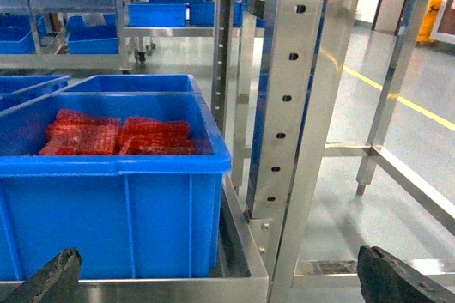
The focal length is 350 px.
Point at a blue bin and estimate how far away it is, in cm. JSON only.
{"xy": [130, 83], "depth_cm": 119.0}
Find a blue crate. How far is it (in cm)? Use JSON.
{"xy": [2, 209], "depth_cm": 35.8}
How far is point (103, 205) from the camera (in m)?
0.36
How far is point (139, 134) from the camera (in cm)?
70.2
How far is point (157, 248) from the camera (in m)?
0.39
